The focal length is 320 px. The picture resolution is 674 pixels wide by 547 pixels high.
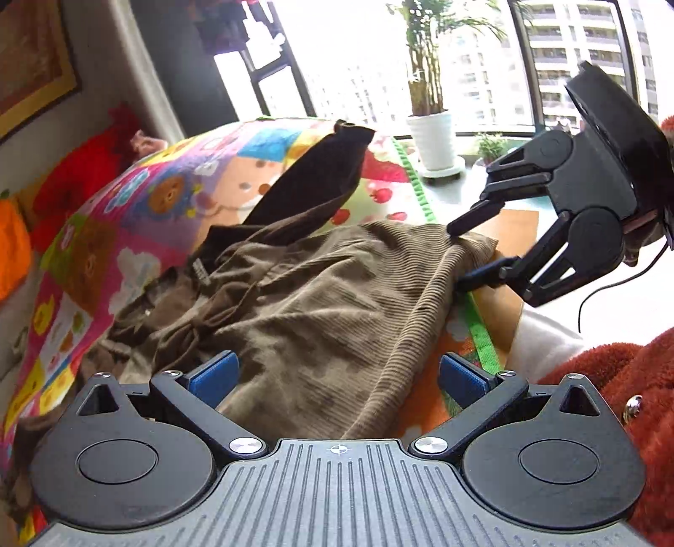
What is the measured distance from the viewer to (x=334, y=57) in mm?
2109

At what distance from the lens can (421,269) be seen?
0.267m

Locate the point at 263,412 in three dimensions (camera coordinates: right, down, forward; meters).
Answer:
(-0.046, 0.086, 0.186)

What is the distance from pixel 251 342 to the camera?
0.745 ft

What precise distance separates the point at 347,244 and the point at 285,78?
2.850m

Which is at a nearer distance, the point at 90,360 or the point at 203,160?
the point at 90,360

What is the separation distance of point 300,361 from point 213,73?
4.070 ft

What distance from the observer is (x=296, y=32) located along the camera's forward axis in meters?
2.073

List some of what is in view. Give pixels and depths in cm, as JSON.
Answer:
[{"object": "potted plant", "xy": [434, 135], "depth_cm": 158.3}, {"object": "brown corduroy dress", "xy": [320, 303], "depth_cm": 25.1}, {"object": "colourful play mat", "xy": [139, 202], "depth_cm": 51.7}, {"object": "dark sleeve", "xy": [320, 177], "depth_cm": 43.4}]

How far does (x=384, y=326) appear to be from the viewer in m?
0.227

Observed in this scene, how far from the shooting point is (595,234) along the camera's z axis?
151 millimetres

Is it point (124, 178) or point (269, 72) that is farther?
point (269, 72)

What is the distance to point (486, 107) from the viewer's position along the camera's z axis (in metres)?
1.711

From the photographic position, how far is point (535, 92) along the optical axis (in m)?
1.380

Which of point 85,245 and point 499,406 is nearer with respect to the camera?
point 499,406

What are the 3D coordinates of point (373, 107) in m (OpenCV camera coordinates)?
(0.314, -1.384, 2.266)

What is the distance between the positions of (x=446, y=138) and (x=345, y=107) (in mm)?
1187

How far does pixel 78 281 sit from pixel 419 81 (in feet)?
5.841
